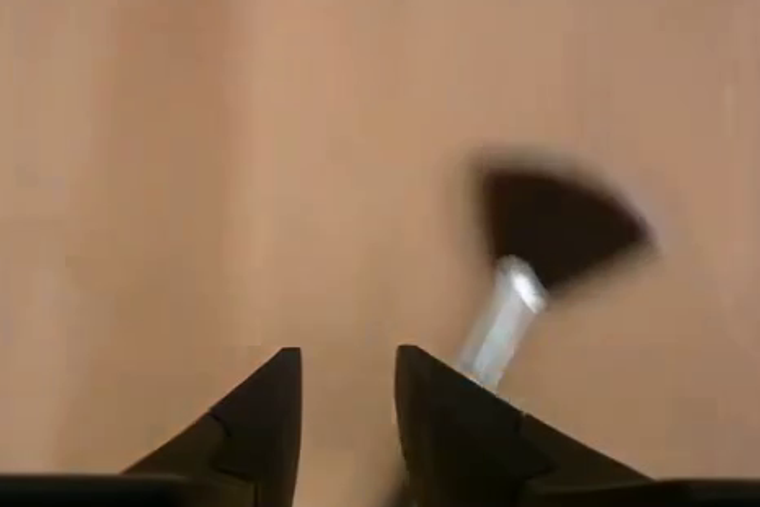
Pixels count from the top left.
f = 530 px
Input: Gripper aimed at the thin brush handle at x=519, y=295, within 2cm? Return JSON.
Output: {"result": false}
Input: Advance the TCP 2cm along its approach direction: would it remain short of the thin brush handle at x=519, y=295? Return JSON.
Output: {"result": true}
